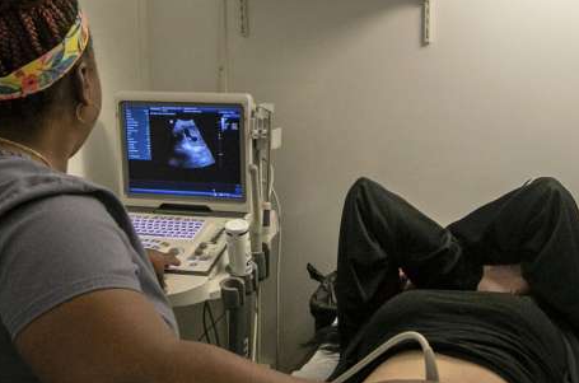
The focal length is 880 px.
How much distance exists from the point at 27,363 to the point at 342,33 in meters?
2.13

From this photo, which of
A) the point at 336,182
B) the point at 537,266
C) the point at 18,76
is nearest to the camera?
the point at 18,76

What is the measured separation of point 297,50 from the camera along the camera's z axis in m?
2.92

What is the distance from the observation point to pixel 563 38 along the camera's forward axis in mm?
2643

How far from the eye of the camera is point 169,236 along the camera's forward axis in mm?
2343

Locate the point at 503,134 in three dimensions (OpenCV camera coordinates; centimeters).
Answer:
(67, -18, 276)

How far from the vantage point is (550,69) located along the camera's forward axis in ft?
8.78

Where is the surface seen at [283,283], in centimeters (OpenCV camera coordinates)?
(-2, 33, 312)

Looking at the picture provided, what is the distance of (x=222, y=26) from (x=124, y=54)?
34cm

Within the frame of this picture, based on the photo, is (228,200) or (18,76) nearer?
(18,76)

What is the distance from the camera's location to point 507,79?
8.92ft

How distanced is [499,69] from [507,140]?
8.8 inches

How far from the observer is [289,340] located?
10.3 feet

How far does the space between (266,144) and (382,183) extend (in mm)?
539

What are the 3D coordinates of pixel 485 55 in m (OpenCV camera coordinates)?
(0.61, -0.42, 2.73)

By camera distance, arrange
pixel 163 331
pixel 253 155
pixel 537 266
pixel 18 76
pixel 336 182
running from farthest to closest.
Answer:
pixel 336 182, pixel 253 155, pixel 537 266, pixel 18 76, pixel 163 331

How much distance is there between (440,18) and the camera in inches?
108

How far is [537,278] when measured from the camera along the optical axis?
6.88ft

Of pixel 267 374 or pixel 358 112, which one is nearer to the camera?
pixel 267 374

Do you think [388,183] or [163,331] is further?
[388,183]

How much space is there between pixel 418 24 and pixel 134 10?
96 centimetres

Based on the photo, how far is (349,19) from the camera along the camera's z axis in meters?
2.84

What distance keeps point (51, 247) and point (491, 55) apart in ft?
6.86
